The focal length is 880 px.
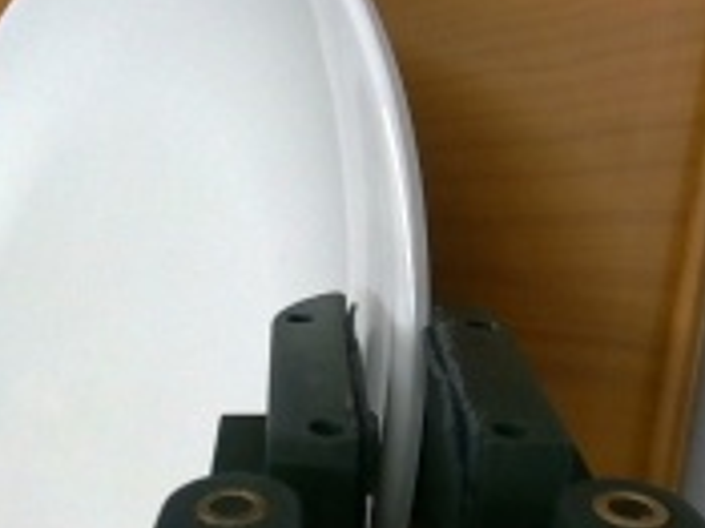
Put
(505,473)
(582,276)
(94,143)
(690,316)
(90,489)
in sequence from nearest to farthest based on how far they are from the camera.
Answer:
1. (505,473)
2. (690,316)
3. (582,276)
4. (90,489)
5. (94,143)

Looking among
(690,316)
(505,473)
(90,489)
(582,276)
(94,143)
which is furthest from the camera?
(94,143)

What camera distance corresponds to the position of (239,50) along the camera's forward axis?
6.94 inches

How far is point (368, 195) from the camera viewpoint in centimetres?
10.3

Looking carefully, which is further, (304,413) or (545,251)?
(545,251)

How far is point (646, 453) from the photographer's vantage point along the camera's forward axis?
0.115 metres

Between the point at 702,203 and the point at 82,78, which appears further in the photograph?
the point at 82,78

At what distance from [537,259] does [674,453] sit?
0.039 metres

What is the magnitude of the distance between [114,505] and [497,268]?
0.094 meters

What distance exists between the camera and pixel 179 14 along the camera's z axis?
0.189 m

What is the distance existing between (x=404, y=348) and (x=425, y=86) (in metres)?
0.078

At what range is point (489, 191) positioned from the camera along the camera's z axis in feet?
0.469

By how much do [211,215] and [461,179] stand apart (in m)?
0.057

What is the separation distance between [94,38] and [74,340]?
0.071m

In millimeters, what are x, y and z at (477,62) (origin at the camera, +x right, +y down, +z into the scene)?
(21, -34, 153)

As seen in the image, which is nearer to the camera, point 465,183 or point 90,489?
point 465,183

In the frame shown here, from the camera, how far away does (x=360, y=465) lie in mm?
78

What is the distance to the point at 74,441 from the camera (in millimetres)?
189

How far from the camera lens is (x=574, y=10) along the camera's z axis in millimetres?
144

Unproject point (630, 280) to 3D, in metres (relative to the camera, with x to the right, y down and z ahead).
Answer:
(0.038, 0.002, 0.124)

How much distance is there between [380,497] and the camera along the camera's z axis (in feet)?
0.285

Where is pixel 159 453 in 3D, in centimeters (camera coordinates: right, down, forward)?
(-3.9, 3.8, 17.1)
